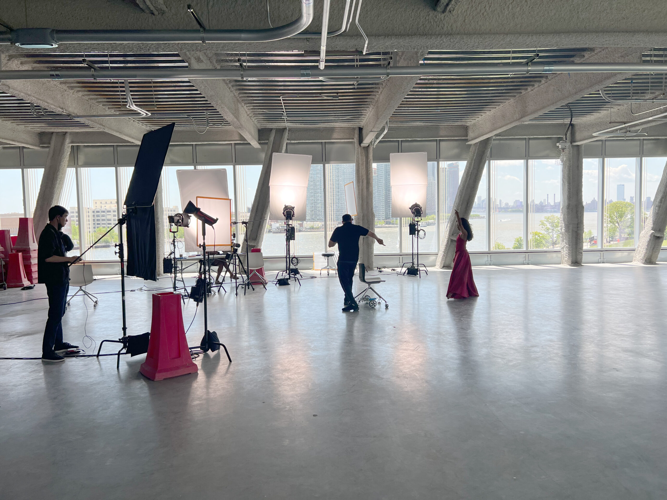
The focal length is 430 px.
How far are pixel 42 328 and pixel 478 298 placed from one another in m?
7.35

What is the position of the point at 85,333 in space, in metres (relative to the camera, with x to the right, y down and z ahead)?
(-3.47, 1.18, 6.07)

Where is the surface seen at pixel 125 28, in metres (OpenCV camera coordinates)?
(-2.13, -2.27, 4.45)

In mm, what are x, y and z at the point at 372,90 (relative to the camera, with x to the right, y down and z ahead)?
(807, -3301, 8984)

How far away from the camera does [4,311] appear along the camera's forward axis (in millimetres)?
7957

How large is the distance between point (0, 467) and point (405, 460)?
2.55 m

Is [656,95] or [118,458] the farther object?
[656,95]

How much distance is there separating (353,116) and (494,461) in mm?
9946

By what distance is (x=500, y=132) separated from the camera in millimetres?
12484

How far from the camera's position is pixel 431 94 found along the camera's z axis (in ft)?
30.9

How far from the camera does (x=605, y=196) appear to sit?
46.4 feet

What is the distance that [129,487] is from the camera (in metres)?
2.49

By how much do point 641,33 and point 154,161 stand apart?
17.3 ft

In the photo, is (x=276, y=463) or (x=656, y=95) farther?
(x=656, y=95)

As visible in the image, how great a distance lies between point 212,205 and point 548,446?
8307 mm

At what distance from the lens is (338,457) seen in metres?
2.75

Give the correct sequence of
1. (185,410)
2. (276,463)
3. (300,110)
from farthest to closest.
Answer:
1. (300,110)
2. (185,410)
3. (276,463)

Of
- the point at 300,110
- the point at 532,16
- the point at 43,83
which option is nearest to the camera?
the point at 532,16

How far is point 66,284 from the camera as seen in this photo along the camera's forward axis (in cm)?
498

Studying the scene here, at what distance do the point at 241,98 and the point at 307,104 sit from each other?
1.51 meters

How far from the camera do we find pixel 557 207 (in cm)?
1419

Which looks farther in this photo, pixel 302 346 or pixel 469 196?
pixel 469 196

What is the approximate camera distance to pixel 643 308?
7.08 m
